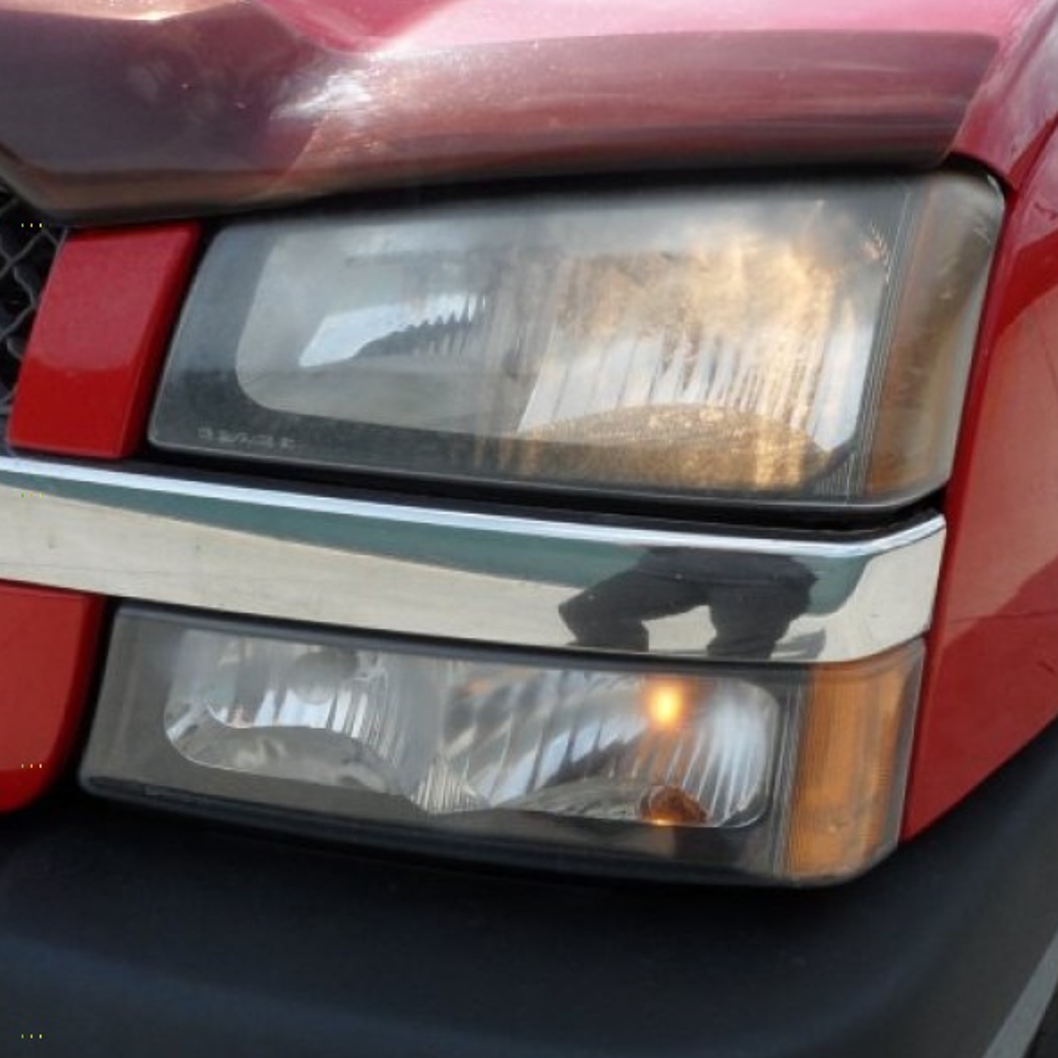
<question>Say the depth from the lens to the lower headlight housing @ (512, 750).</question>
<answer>1.39 m</answer>
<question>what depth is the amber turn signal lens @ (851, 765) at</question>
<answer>1.38 m</answer>
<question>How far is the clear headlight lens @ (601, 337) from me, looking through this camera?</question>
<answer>1.38 m</answer>
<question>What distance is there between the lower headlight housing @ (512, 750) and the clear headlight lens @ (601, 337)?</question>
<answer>0.22 m</answer>
